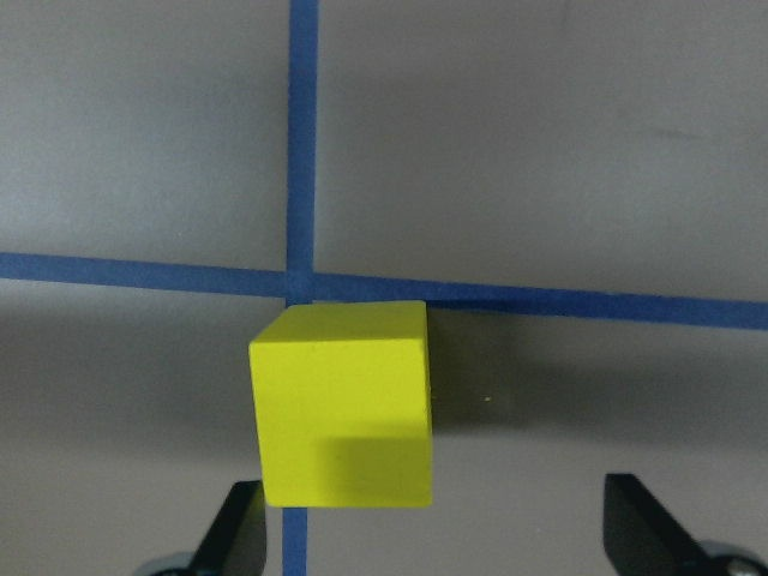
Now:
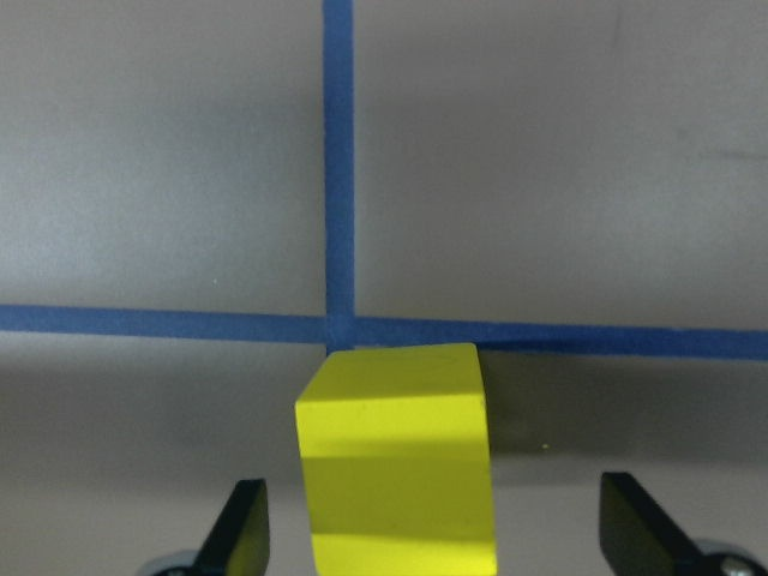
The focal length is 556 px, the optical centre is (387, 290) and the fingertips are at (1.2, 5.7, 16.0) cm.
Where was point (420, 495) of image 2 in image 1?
[362, 430]
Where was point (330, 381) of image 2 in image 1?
[285, 326]
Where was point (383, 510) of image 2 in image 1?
[327, 444]
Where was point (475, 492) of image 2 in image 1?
[413, 431]
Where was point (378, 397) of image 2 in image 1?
[326, 340]
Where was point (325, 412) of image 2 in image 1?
[277, 351]
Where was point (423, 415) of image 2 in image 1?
[367, 357]
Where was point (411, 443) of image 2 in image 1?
[355, 382]
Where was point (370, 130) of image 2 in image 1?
[332, 95]
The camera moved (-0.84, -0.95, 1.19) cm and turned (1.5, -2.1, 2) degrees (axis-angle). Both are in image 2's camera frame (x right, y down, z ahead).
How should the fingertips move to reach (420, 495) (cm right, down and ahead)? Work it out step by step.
Same point in image 1: (362, 430)
Lens distortion: small
With the camera's turn undone = (362, 430) rotated by (-1.5, 2.1, -2) degrees = (387, 446)
Disparity in y = 446 - 495 = -49 px
Pixels from centre = 446 - 290 = 156 px
Depth = (focal length * move down - pixels from centre * move ahead) / disparity = (556 * (-0.95) - 156 * 1.19) / (-49) = (-528.2 - 185.64) / (-49) = -713.84 / (-49) = 14.6 cm
Right of the camera = (x - centre x) * depth / focal length = (420 - 387) * 14.6 / 556 = 0.9 cm
Down from the camera = (y - centre y) * depth / focal length = (495 - 290) * 14.6 / 556 = 5.4 cm
From the fingertips = (right, down, depth) - fingertips = (0.9, 5.4, 14.6) - (1.2, 5.7, 16.0) = (-0.3, -0.3, -1.4) cm
Between the fingers? yes
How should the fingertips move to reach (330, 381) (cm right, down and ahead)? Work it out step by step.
Same point in image 1: (285, 326)
Lens distortion: small
With the camera's turn undone = (285, 326) rotated by (-1.5, 2.1, -2) degrees = (307, 344)
Disparity in y = 344 - 381 = -37 px
Pixels from centre = 344 - 290 = 54 px
Depth = (focal length * move down - pixels from centre * move ahead) / disparity = (556 * (-0.95) - 54 * 1.19) / (-37) = (-528.2 - 64.26) / (-37) = -592.46 / (-37) = 16.0 cm
Right of the camera = (x - centre x) * depth / focal length = (330 - 387) * 16.0 / 556 = -1.6 cm
Down from the camera = (y - centre y) * depth / focal length = (381 - 290) * 16.0 / 556 = 2.6 cm
From the fingertips = (right, down, depth) - fingertips = (-1.6, 2.6, 16.0) - (1.2, 5.7, 16.0) = (-2.8, -3.1, 0.0) cm
Between the fingers? no
